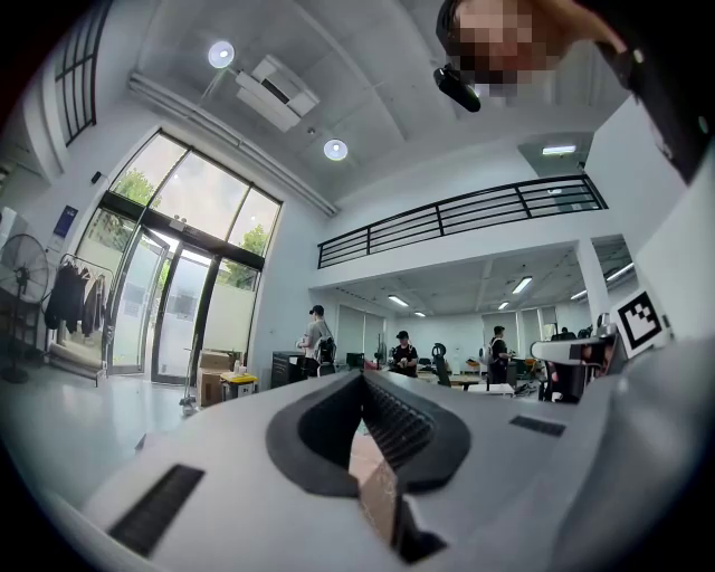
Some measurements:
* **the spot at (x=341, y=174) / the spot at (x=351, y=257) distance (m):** 2.718
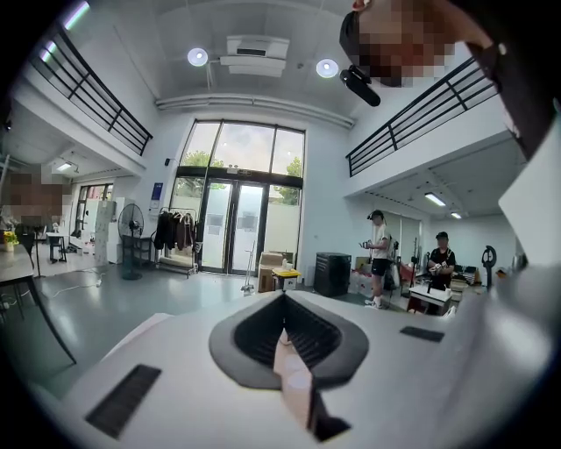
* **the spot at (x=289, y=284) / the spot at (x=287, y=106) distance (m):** 4.395
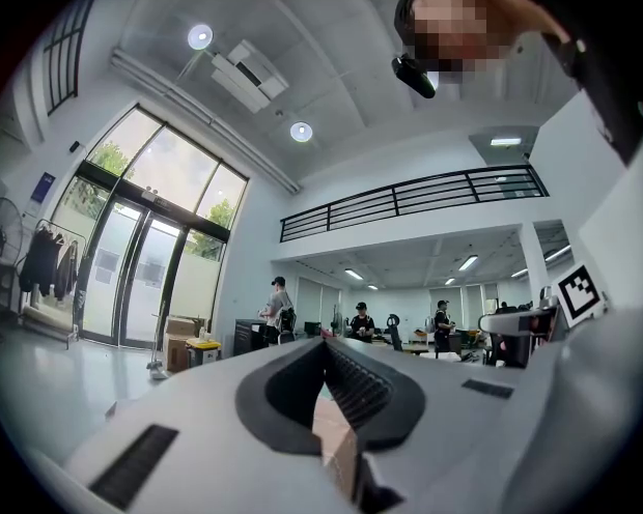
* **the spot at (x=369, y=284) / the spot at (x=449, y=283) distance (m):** 3.391
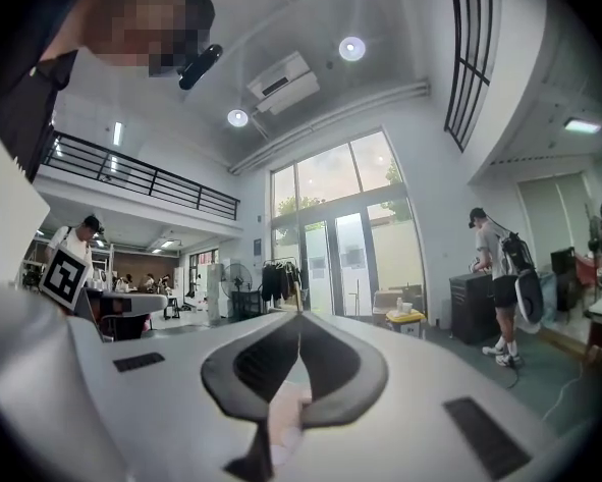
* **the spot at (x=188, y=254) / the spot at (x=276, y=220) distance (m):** 5.329
